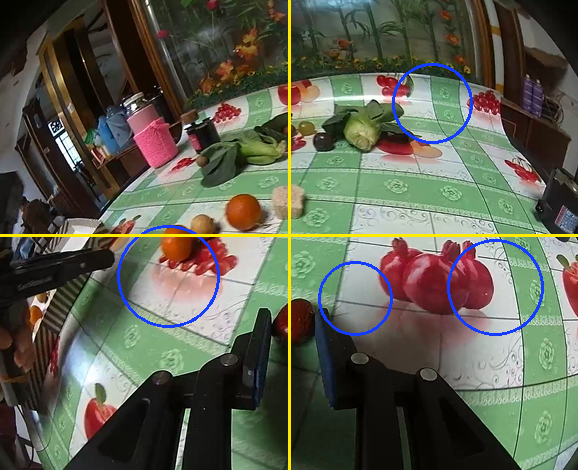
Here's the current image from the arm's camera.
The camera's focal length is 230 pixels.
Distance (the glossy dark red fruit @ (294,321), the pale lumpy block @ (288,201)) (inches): 4.2
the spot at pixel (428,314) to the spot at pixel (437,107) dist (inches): 15.7
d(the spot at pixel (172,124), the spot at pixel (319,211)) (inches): 57.4
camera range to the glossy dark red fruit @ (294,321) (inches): 4.3
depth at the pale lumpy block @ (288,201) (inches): 7.4
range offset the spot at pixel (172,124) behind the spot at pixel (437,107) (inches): 35.4
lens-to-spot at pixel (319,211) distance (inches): 7.7
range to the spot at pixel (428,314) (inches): 4.4
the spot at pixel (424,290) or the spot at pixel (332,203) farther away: spot at pixel (332,203)
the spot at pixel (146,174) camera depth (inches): 17.7
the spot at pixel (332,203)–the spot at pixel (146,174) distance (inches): 18.3
